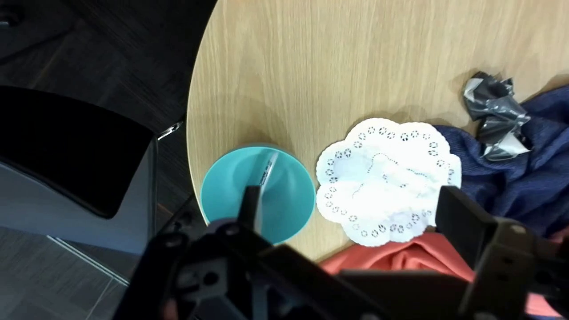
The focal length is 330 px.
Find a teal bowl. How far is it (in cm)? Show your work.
Position in the image: (289, 194)
Endpoints: (205, 174), (313, 207)
Span in pixels = sqrt((313 - 205)^2 + (207 - 174)^2) = 113 px
True span ≈ 17.0 cm
Distance = focal length * true span / span in pixels = 330 * 17.0 / 113 = 49.6 cm
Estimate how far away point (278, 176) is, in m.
0.54
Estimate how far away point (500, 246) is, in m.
0.10
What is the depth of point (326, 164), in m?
0.54
